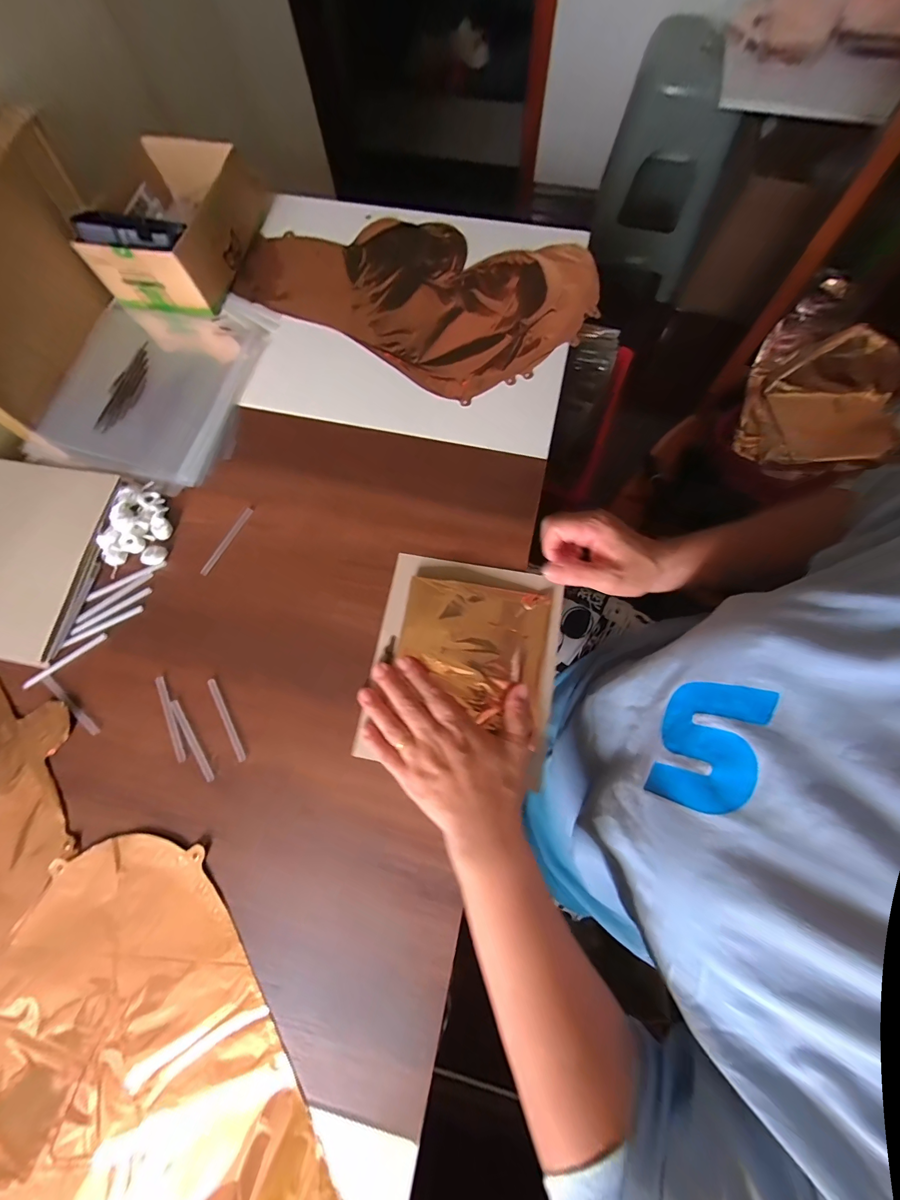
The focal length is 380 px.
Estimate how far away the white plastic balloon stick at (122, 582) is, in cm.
38.7
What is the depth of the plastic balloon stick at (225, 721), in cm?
35.0
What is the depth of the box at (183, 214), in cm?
46.0
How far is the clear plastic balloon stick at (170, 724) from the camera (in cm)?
34.9
